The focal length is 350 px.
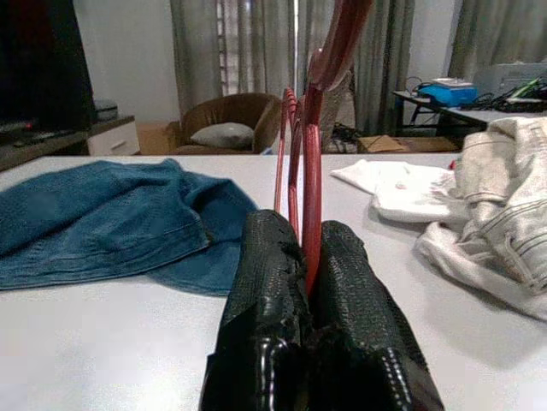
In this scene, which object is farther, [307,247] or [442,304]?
[442,304]

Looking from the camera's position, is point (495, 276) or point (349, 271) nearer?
point (349, 271)

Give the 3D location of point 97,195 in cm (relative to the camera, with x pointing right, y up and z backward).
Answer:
(-22.2, 0.9, -43.6)

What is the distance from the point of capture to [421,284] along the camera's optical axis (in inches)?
13.91

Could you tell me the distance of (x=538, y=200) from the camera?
11.76 inches

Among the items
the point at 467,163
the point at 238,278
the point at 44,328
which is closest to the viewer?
the point at 238,278

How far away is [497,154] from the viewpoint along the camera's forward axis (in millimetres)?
416

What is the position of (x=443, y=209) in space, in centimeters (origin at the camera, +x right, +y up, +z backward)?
(21.7, -0.8, -43.9)

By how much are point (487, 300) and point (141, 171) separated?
1.447 feet

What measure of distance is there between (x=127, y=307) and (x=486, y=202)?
0.378 meters

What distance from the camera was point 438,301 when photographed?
327 mm

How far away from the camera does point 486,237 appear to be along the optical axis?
339 millimetres

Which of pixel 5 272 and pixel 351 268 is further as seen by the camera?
pixel 5 272

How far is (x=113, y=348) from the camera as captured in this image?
0.933ft

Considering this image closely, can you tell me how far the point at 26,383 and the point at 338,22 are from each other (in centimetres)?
32.1

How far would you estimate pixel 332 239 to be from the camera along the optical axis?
0.080m

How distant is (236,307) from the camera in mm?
62

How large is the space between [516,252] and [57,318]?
41.4cm

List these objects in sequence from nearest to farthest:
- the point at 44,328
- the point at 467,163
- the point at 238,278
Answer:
the point at 238,278 → the point at 44,328 → the point at 467,163

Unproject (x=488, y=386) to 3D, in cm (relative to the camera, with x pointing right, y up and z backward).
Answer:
(15.1, -12.8, -24.1)

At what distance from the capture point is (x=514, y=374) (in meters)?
0.250

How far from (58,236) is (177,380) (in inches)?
10.05

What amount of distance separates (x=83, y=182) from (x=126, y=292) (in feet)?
0.572
